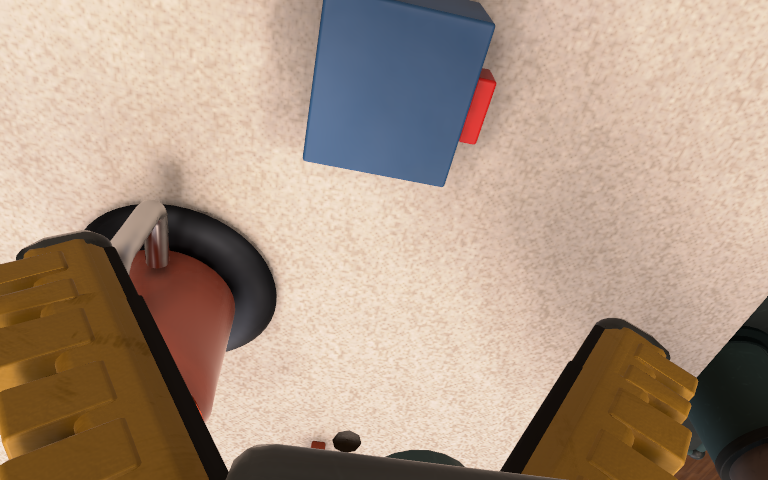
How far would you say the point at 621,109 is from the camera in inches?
13.63

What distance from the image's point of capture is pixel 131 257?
298 millimetres

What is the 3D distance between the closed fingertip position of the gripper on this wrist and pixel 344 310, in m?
0.333

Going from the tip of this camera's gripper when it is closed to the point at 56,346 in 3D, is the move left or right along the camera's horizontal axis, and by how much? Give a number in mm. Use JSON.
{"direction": "left", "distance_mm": 48}

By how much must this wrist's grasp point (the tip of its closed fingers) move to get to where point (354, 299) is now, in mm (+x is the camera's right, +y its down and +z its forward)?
(-20, 32, 321)

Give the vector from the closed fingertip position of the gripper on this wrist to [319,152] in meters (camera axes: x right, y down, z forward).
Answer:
(-0.032, -0.073, 0.178)

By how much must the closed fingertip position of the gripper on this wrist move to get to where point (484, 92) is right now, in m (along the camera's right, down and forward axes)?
(0.064, -0.104, 0.161)

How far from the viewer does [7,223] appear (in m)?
0.405

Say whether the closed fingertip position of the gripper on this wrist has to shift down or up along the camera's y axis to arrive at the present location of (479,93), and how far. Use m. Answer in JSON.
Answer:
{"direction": "up", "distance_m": 0.104}

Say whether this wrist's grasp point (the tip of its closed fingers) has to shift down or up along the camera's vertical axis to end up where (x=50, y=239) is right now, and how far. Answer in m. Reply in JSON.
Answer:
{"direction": "up", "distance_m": 0.021}

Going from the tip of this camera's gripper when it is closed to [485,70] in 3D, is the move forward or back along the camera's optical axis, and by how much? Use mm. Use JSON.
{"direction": "forward", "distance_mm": 171}

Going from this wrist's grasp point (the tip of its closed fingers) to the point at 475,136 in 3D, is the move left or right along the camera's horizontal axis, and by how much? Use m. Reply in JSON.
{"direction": "right", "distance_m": 0.061}

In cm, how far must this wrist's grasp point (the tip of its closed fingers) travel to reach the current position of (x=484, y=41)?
19.7

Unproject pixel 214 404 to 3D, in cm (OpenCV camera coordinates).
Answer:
(-18.0, 17.4, 53.9)

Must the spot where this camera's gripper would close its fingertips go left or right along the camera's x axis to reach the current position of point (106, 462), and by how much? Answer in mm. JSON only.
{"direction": "left", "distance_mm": 32}

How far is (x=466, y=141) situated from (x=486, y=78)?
0.126 feet

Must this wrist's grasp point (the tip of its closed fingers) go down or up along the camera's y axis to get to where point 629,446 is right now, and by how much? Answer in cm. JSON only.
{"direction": "down", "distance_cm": 1.7}

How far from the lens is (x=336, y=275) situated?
434mm
